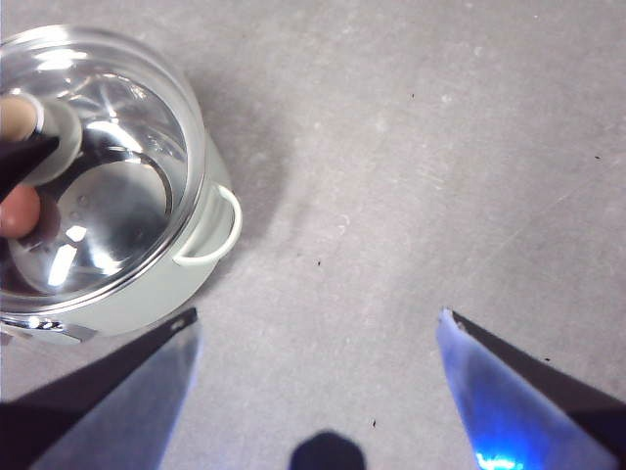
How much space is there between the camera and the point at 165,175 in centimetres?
45.9

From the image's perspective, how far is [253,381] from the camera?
0.281 ft

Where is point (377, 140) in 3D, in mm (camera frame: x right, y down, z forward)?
(66, -109, 516)

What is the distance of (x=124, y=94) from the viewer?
399mm

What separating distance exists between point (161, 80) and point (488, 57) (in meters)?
0.397

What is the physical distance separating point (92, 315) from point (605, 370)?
47.7 cm

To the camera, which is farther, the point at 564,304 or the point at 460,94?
the point at 460,94

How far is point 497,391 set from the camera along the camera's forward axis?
0.270 ft

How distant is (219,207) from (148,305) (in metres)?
0.104

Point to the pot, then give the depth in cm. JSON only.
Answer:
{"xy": [181, 284], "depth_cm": 39.0}

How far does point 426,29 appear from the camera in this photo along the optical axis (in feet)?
1.851

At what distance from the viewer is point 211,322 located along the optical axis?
450mm

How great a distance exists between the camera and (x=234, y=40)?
0.555 m

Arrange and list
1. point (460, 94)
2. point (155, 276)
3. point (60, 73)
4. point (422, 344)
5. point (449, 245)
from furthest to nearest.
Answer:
1. point (460, 94)
2. point (449, 245)
3. point (422, 344)
4. point (60, 73)
5. point (155, 276)

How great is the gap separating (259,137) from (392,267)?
0.703 ft

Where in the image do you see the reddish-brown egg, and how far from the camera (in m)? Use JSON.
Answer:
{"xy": [19, 211], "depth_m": 0.397}

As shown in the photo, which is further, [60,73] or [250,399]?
[60,73]

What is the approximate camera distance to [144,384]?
3.22 inches

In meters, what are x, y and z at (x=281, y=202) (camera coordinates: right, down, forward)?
(-0.044, -0.035, 0.491)
